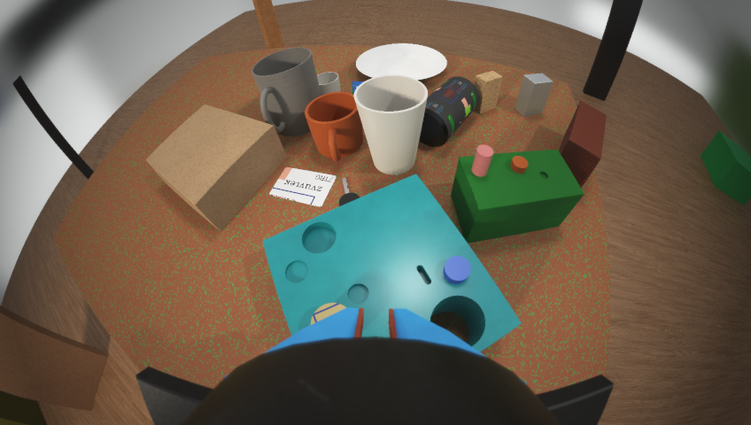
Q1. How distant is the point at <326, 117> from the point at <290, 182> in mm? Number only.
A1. 120

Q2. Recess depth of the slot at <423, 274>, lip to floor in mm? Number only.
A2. 11

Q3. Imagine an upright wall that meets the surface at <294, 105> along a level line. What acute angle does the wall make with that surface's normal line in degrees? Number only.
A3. 89

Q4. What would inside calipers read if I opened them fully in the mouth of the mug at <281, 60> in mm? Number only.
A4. 93

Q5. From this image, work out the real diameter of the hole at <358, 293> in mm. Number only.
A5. 18

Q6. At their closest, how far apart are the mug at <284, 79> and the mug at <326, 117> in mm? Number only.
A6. 20

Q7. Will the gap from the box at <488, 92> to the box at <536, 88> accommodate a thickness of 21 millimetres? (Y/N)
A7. Y.

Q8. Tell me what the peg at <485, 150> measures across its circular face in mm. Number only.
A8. 17

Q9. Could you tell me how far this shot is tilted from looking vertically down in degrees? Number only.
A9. 34

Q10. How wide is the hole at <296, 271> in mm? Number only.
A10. 22

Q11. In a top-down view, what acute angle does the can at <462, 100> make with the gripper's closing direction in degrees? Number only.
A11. 53

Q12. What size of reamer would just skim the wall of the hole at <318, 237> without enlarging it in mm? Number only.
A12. 34

